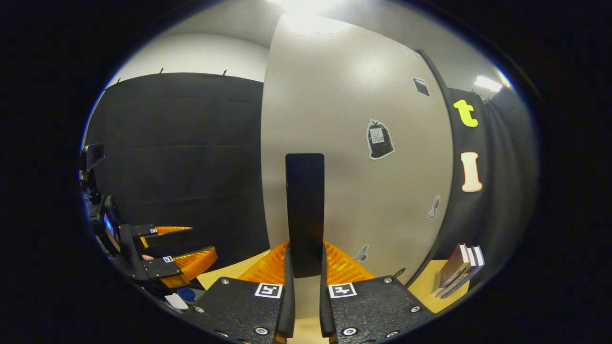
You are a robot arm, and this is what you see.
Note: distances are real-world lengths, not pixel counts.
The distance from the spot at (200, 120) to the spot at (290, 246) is 61.2 centimetres.
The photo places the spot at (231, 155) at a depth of 57.2 centimetres.
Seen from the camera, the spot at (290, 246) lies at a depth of 12.2 centimetres.
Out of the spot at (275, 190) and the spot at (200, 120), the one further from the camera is the spot at (200, 120).
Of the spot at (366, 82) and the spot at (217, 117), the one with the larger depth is the spot at (217, 117).
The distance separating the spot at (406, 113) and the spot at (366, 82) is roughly 6.4 centimetres.
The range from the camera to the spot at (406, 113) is 14.0 centimetres.
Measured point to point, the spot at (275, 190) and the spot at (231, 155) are 52.5 centimetres apart.
